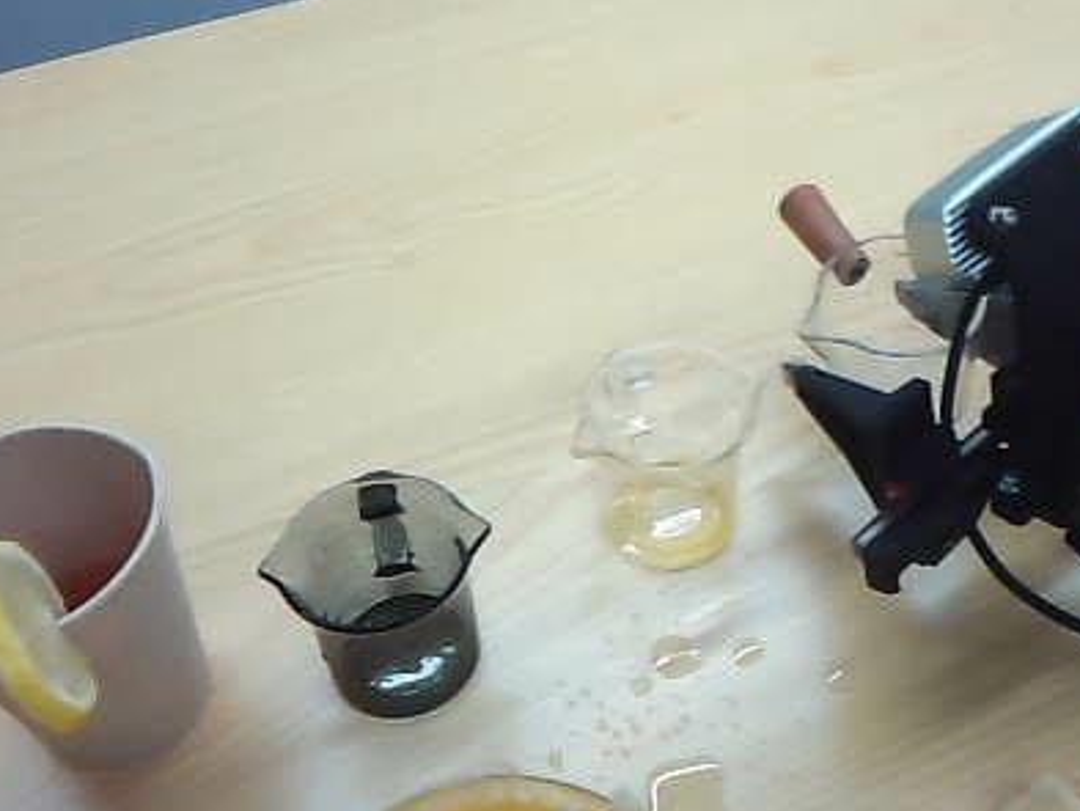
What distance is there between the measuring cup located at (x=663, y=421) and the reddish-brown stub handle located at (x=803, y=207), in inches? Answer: 4.0in.
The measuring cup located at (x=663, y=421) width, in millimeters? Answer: 64mm.
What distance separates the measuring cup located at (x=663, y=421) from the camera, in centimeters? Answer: 50.1cm.
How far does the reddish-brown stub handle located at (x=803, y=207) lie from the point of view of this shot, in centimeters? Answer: 49.6cm.
